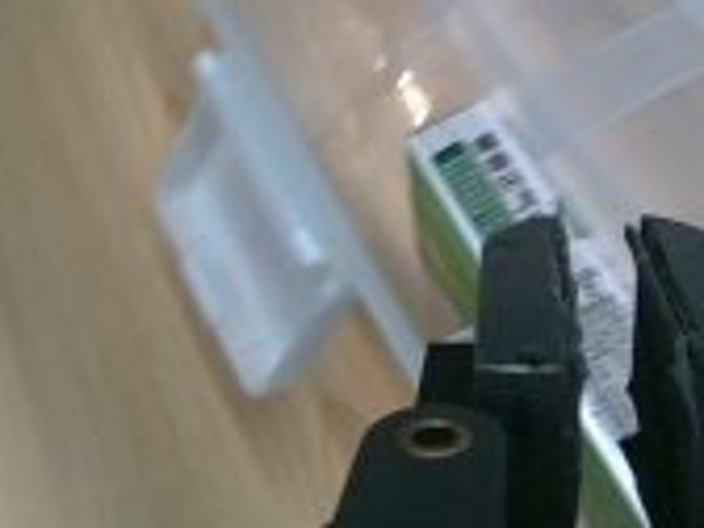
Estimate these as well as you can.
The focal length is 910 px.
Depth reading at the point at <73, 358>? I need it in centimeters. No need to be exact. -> 30 cm
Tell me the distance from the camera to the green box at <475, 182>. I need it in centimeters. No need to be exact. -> 20 cm
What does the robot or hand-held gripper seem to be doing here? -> Picking up or placing a small carton
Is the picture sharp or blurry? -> It is rather blurry, with fine details and print hard to make out.
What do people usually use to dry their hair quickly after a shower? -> A hair dryer
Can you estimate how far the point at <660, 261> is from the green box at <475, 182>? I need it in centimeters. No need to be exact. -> 11 cm
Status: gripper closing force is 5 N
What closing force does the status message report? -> 5 N
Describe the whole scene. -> Black gripper jaws are positioned around a small green and white carton with printing on it. The carton is in or over a clear plastic container with a latch-like flap on its side. The container sits on a light wood-grain surface.
